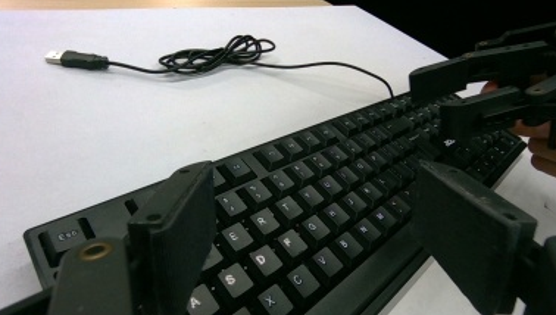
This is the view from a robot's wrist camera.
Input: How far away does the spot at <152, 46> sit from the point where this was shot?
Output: Approximately 13.1 inches.
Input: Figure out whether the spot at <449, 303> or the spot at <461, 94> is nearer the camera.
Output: The spot at <449, 303>, I think.
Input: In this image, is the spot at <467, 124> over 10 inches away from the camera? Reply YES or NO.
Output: NO
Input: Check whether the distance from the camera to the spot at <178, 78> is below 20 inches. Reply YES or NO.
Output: YES
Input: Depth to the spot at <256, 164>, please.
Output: The camera is 8.4 inches from the spot at <256, 164>.
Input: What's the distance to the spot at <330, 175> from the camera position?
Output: Around 8.6 inches.
